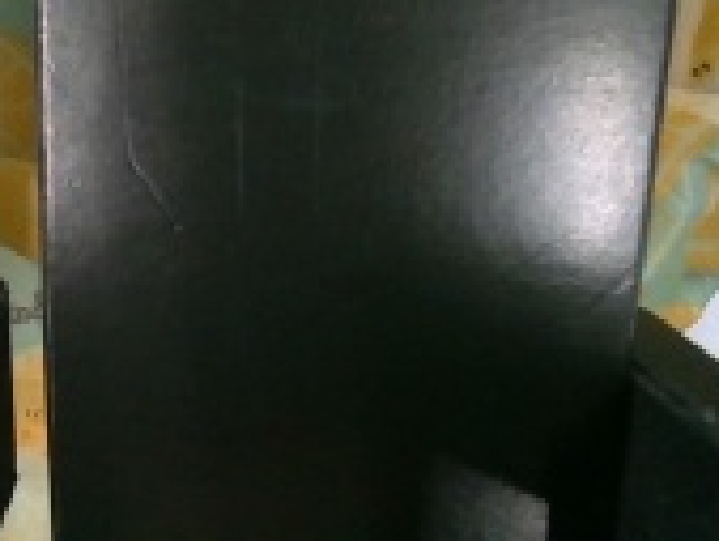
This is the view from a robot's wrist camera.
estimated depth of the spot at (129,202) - 0.071 m
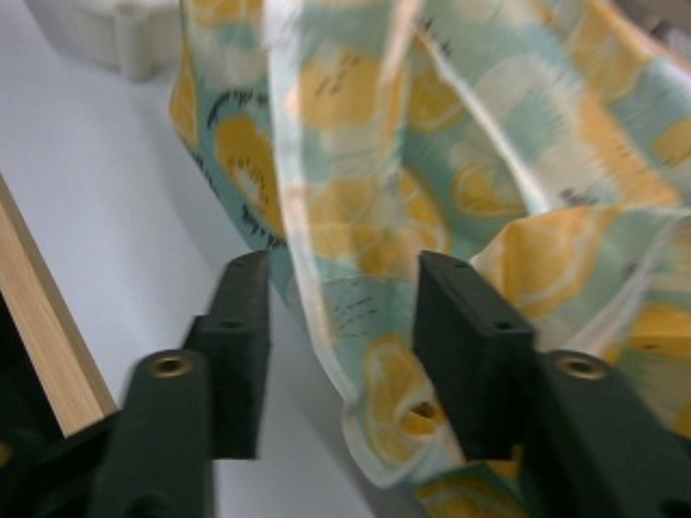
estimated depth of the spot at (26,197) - 0.187 m
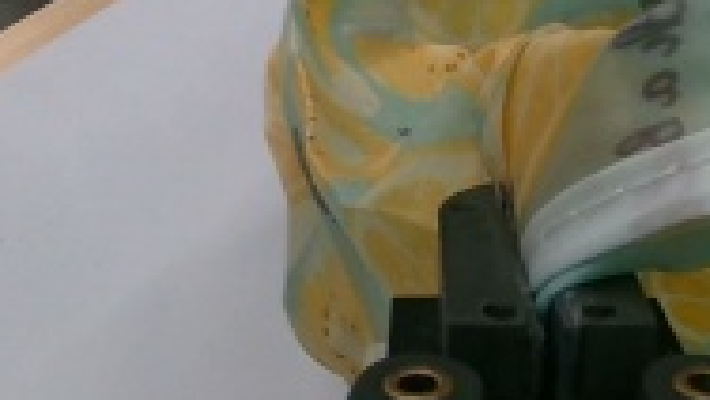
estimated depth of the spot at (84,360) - 0.296 m
